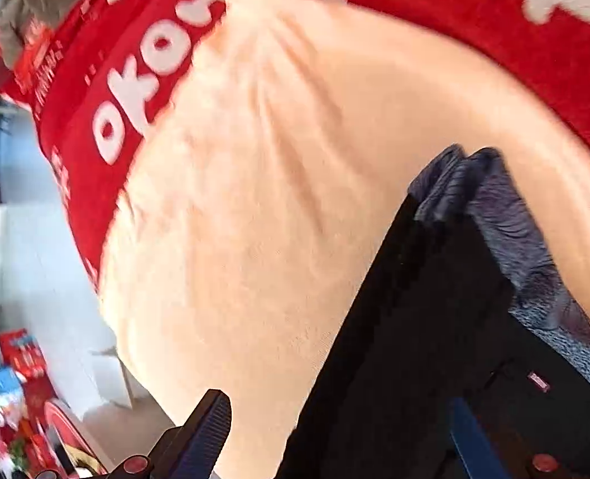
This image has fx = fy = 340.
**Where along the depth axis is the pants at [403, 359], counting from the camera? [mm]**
193 millimetres.

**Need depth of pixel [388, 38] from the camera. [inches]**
8.8 inches.

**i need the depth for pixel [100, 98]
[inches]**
17.3 inches.

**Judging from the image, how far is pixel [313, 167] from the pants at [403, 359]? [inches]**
5.9 inches.

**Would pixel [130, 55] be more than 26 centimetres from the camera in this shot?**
Yes.

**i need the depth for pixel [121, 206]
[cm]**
38.5 centimetres.

